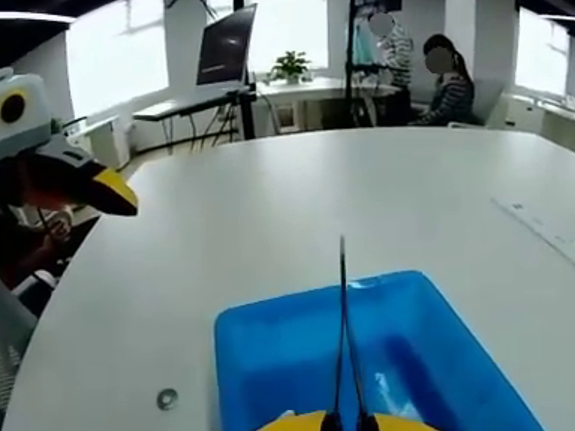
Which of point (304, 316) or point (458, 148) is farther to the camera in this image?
point (458, 148)

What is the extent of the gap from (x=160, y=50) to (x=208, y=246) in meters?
4.71

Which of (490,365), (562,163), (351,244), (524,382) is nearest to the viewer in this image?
(490,365)

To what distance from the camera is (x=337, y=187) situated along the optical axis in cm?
43.0

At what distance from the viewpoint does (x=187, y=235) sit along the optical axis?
35.8 cm

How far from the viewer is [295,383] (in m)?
0.17

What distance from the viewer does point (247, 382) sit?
0.17 meters

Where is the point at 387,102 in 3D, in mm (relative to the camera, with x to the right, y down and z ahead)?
(719, -899, 2259)

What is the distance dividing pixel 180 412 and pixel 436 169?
19.13 inches

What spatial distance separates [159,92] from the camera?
4.15 m

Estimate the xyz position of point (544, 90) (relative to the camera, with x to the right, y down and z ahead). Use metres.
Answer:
(4.138, -2.447, 3.812)

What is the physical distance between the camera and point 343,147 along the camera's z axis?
0.62 meters

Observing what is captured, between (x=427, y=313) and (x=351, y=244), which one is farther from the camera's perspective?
(x=351, y=244)

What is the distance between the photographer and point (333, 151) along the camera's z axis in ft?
1.95

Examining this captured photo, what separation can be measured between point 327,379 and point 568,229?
1.186 ft

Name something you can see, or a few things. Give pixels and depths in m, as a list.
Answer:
- tweezers (346, 340): 0.181 m
- blue container (448, 355): 0.138 m

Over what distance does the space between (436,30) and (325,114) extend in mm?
2880

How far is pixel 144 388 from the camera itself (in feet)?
0.59
